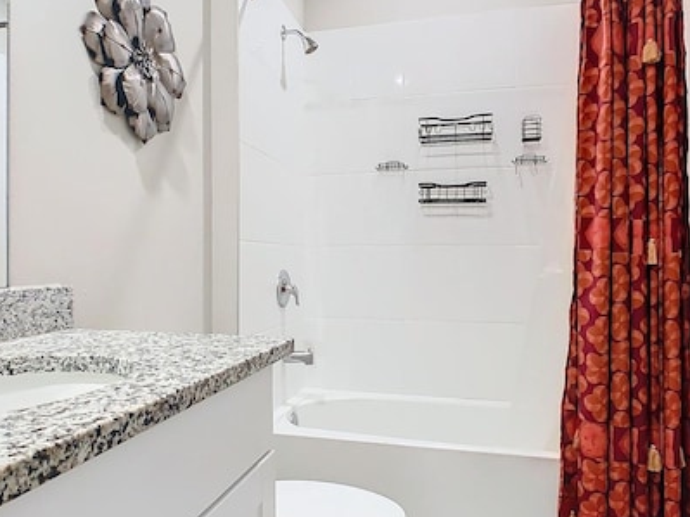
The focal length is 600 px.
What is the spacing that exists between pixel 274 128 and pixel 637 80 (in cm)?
135

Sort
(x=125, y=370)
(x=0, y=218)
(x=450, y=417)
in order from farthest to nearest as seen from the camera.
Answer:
1. (x=450, y=417)
2. (x=0, y=218)
3. (x=125, y=370)

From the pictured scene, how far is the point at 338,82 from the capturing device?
114 inches

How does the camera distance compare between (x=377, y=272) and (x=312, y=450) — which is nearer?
(x=312, y=450)

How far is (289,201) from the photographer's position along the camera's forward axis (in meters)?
2.68

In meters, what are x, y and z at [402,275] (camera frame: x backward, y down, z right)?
(-2.82, 0.08, 0.27)

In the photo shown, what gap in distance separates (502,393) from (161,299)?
1617mm

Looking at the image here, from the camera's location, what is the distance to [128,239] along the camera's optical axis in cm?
161

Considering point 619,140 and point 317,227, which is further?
point 317,227

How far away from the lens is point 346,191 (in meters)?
2.88

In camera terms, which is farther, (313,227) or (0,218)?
(313,227)

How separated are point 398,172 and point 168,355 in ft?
6.60

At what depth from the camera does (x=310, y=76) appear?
2.93 m

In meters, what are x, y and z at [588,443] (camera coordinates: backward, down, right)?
(-1.89, 0.58, 0.76)

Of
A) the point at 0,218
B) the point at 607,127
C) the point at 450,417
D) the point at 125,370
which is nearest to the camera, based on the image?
the point at 125,370

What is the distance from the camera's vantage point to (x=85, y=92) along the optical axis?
4.68 feet

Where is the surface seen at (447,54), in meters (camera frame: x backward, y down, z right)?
(-2.75, -0.94, 0.46)

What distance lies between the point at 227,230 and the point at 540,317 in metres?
1.44

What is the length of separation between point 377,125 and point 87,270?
1.75 meters

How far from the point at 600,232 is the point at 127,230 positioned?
1.42 m

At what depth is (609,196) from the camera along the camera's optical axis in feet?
6.25

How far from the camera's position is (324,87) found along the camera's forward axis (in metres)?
2.91

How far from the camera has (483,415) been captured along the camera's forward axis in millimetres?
2676
